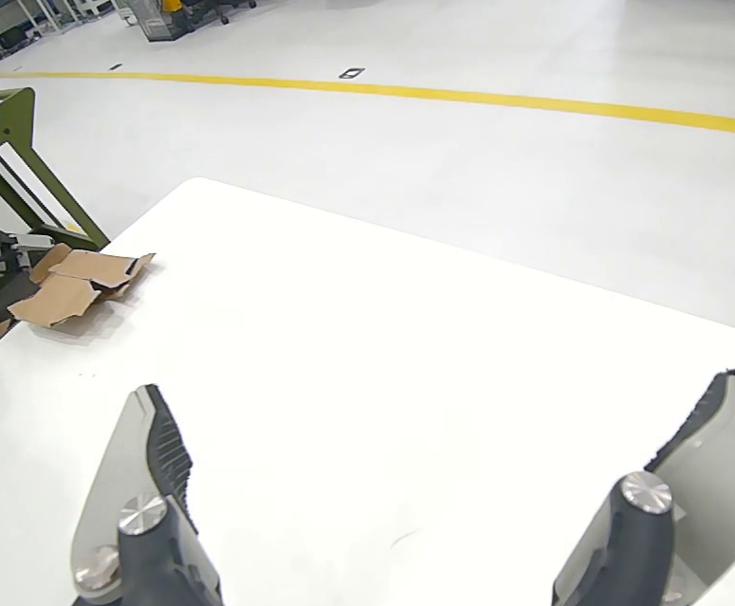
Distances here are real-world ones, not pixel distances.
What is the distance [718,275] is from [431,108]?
1287 millimetres

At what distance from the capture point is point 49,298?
2.077 feet

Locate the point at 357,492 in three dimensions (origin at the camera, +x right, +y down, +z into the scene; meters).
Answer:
(-0.011, 0.157, 0.368)

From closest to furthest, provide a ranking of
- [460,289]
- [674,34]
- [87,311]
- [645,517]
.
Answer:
[645,517] < [460,289] < [87,311] < [674,34]

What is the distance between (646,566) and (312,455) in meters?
0.371

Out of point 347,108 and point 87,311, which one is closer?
point 87,311

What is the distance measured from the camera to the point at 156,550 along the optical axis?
73 mm

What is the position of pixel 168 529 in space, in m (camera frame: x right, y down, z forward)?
(-0.035, 0.039, 0.077)

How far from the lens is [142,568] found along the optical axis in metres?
0.070

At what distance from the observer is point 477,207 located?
1.435 meters

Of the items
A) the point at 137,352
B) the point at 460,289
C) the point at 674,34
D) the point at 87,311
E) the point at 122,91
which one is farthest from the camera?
the point at 122,91

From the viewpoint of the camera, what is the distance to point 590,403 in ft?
1.166

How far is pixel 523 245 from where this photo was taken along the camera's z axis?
1281 mm

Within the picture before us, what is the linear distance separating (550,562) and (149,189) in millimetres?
2164

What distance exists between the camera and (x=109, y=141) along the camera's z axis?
2.527 m

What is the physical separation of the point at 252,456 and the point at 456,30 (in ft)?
8.177

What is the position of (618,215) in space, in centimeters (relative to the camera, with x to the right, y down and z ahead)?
(72.1, -26.2, 126.6)

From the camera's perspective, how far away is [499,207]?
4.638 feet

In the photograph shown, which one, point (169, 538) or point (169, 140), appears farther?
point (169, 140)

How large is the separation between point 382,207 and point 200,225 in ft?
2.996

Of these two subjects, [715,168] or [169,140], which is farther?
[169,140]

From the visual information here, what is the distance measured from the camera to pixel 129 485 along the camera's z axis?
0.088 metres

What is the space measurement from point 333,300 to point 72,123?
308.0 cm
